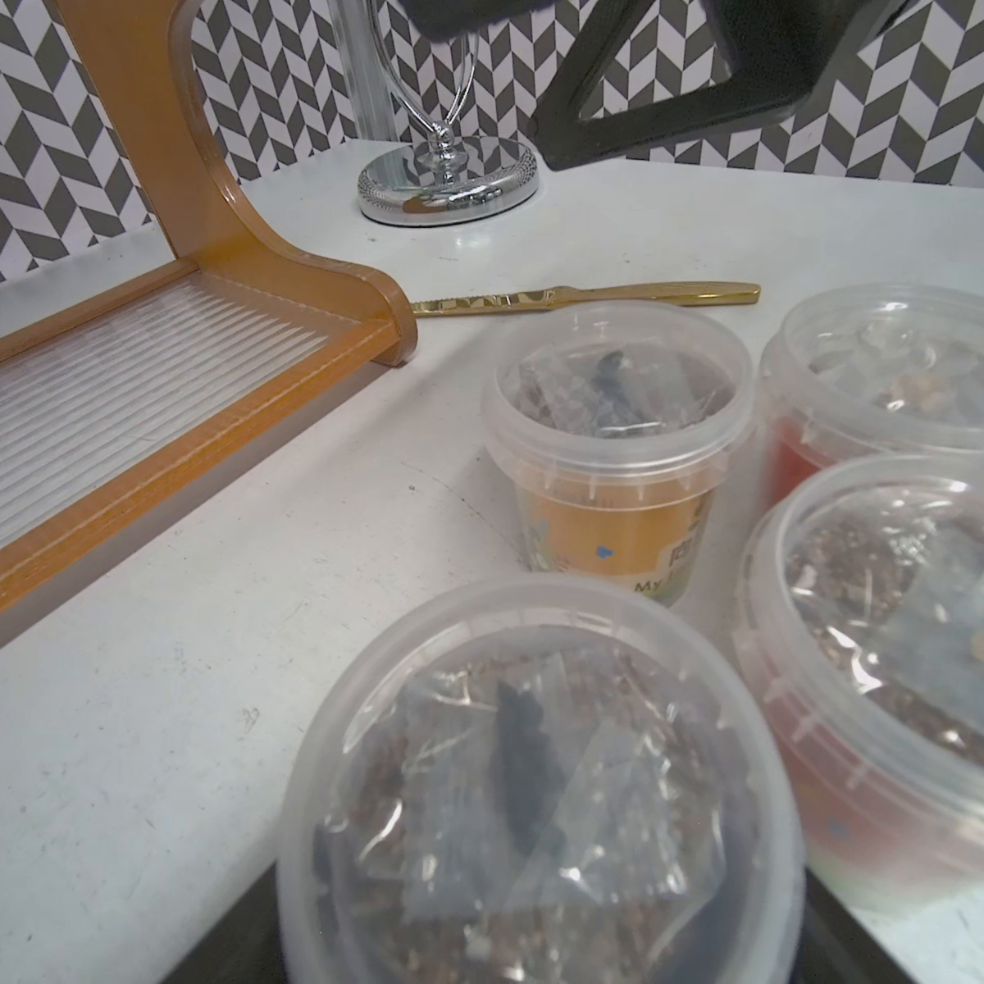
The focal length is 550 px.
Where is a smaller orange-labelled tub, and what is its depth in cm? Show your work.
Location: (613, 444)
Opposite edges: (481, 404), (725, 470)
Size in pixels = sqrt((725 - 481)^2 + (470 - 404)^2) = 253 px
Physical size ≈ 6.1 cm
Distance from the camera = focal length * physical size / size in pixels = 550 * 6.1 / 253 = 13.3 cm
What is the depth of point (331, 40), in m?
0.60
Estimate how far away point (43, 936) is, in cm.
12.3
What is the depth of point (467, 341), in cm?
28.6
